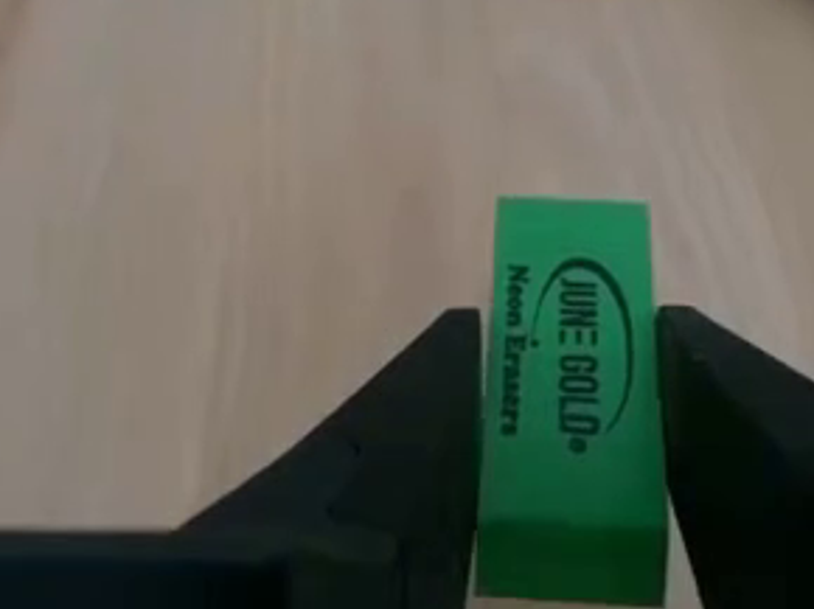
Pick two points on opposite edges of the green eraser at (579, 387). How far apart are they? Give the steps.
Real span ≈ 4.6 cm
Endpoints: (569, 599), (589, 204)
Span in pixels = √((589 − 569)² + (599 − 204)²) = 396 px
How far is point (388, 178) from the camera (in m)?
0.159
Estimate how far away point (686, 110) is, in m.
0.177
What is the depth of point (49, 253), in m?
0.143
